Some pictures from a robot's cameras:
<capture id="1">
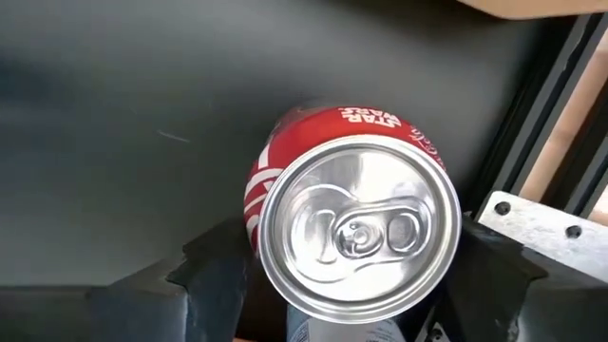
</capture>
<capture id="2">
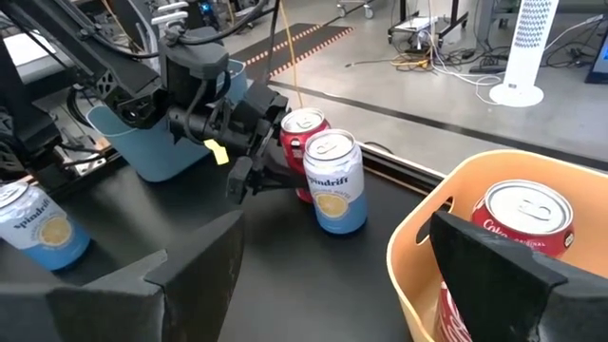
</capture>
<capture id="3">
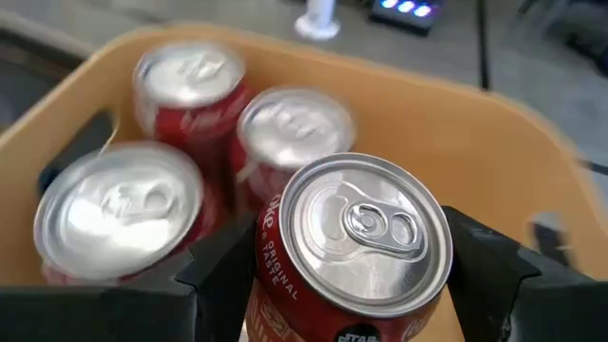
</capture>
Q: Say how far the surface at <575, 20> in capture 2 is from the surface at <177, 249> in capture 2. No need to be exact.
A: Roughly 3.03 m.
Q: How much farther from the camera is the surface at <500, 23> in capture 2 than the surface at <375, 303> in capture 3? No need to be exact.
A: 2.55 m.
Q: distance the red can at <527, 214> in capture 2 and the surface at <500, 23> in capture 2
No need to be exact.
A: Roughly 3.12 m.
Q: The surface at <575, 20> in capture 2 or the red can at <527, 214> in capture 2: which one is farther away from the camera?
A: The surface at <575, 20> in capture 2.
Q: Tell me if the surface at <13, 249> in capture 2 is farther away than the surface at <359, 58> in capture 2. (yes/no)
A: No.
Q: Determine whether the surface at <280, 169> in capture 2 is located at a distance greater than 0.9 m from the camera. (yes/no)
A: No.
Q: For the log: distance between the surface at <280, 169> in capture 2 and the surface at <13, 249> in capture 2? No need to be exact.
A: Roughly 0.48 m.
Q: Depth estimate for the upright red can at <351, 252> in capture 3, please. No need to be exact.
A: Roughly 0.09 m.
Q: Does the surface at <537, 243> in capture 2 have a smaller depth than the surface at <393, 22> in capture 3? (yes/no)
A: Yes.
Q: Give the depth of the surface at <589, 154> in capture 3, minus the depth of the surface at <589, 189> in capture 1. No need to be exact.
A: 1.47 m.
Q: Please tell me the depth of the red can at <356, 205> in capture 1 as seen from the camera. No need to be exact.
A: Roughly 0.08 m.
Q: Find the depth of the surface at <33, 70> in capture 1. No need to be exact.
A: Roughly 0.18 m.
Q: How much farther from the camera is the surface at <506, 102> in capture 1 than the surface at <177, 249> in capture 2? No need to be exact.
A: 0.12 m.
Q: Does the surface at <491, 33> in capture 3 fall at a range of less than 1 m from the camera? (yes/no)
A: No.
